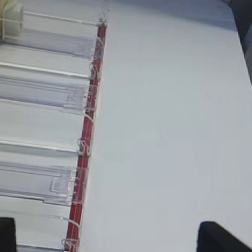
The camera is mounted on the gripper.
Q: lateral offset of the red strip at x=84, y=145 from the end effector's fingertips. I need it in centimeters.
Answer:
Around 2.6 cm to the left.
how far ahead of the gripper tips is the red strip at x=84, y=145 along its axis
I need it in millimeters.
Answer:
About 243 mm.
